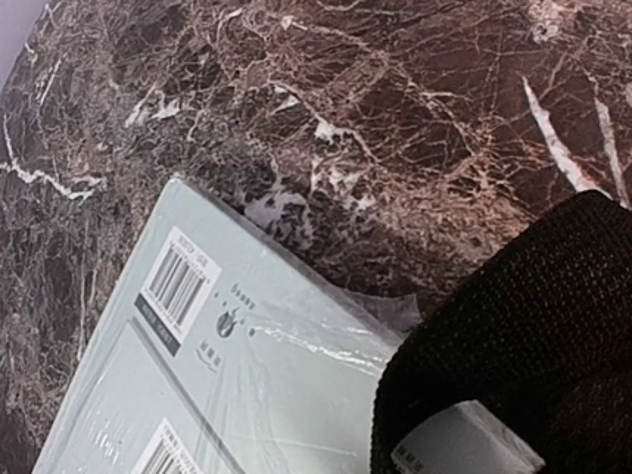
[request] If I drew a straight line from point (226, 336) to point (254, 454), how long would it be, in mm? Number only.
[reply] 34
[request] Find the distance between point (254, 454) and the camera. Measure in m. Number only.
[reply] 0.119
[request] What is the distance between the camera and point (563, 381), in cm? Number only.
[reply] 9.1
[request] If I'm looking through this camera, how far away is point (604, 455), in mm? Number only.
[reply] 85
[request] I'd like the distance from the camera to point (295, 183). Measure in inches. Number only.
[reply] 6.8
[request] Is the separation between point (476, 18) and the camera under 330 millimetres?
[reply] yes
